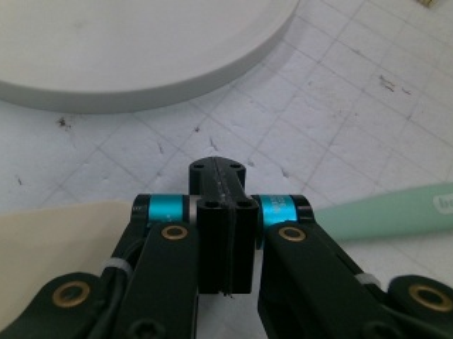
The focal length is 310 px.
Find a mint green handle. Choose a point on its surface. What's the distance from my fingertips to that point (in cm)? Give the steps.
Where the fingertips would meet: at (210, 189), depth ≈ 11.4 cm
Mint green handle: at (443, 206), depth ≈ 11.4 cm
Ahead = object depth - fingertip depth = 11.4 - 11.4 = 0.0 cm
Right of the fingertips ≈ 8.7 cm
Down from the fingertips ≈ 0.7 cm
Distance = √(ahead² + right² + down²) = √(0.0² + 8.7² + 0.7²) = 8.7 cm
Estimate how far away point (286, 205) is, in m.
0.08
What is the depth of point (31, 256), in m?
0.10
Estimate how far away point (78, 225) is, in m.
0.10
